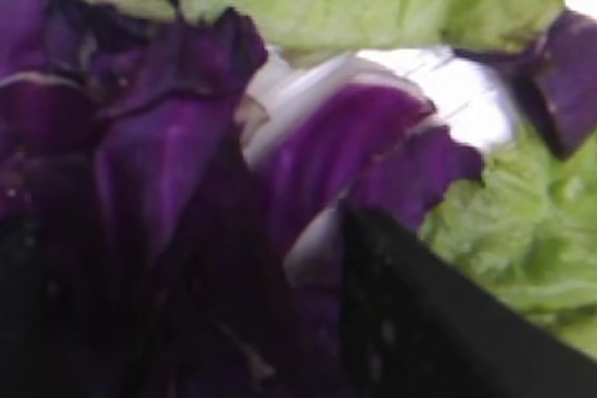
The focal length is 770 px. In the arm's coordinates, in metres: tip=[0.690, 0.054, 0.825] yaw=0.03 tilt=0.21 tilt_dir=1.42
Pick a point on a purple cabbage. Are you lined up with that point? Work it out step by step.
Purple cabbage: pixel (159, 126)
Spot straight below the gripper: (196, 265)
Offset right in the picture ≈ -0.005 m
Offset up in the picture ≈ 0.022 m
Picture right, in the arm's axes = (cos(yaw), sin(yaw)) = (cos(0.03), sin(0.03)) = (1.000, 0.030)
Picture up, in the arm's axes = (-sin(yaw), cos(yaw)) = (-0.030, 1.000)
Move = offset right * picture right + offset up * picture up = -0.005 * (1.000, 0.030) + 0.022 * (-0.030, 1.000) = (-0.006, 0.022) m
Target = tip + move = (0.690, 0.054) + (-0.006, 0.022) = (0.684, 0.076) m
Distance to move = sqrt((-0.006)^2 + 0.022^2) = 0.023 m
Lined up (within 0.02 m)? 0.023 >= 0.02, so no
